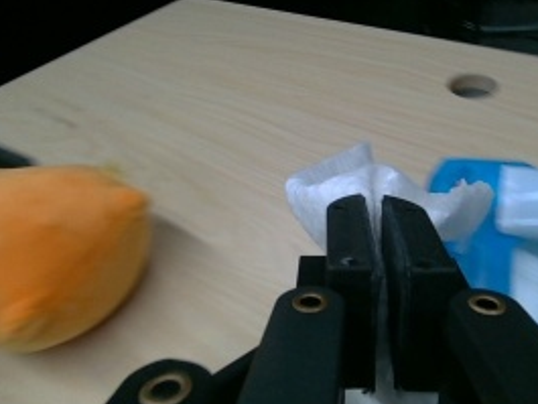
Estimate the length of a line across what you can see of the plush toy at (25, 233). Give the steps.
Real size ~ 10.5 cm
Endpoints: (25, 169), (25, 350)
Size in pixels = 350 - 169 = 181 px
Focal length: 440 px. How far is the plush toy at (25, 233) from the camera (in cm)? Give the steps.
Distance = focal length * real size / size in pixels = 440 * 10.5 / 181 = 25.5 cm
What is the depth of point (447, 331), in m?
0.069
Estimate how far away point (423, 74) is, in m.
0.475
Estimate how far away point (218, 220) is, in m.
0.352
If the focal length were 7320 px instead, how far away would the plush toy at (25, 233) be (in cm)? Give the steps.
Distance = focal length * real size / size in pixels = 7320 * 10.5 / 181 = 424.6 cm
